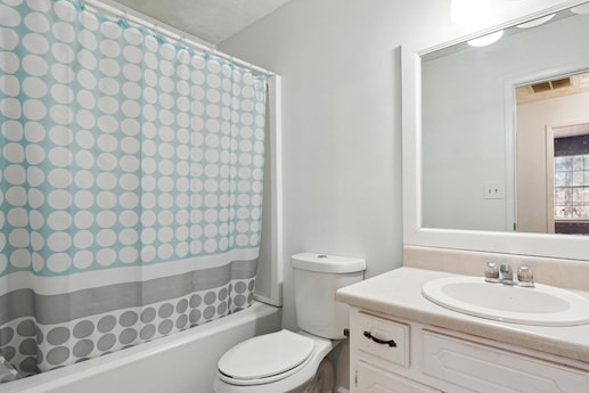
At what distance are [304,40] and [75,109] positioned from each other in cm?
126

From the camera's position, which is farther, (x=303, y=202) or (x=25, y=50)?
(x=303, y=202)

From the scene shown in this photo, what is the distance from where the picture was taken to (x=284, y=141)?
2022 mm

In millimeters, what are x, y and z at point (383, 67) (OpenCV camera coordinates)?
(440, -632, 1512)

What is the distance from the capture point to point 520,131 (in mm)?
1178

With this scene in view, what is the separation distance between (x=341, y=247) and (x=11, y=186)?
1.43 m

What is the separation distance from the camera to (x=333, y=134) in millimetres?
1726

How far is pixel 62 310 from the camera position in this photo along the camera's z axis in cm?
128

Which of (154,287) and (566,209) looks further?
(154,287)

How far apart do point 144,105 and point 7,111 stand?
48 cm

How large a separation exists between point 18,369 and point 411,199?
5.73 ft

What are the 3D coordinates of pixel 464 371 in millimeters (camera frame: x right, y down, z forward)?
(458, 472, 797)

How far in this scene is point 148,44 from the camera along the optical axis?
1529 mm

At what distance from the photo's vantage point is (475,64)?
1.28 metres

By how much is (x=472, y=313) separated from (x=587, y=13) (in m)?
1.10

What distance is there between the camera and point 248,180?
6.39ft

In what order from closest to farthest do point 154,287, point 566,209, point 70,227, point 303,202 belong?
point 566,209 → point 70,227 → point 154,287 → point 303,202

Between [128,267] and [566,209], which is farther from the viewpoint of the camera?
[128,267]

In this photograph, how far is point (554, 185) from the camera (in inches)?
43.2

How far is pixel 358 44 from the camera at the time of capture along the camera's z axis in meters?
1.62

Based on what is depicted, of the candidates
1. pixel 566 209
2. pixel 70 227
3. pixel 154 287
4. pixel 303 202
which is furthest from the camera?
pixel 303 202

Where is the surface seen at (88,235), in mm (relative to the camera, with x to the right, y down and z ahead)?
(-863, 164, 1342)

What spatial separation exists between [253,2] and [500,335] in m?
2.15
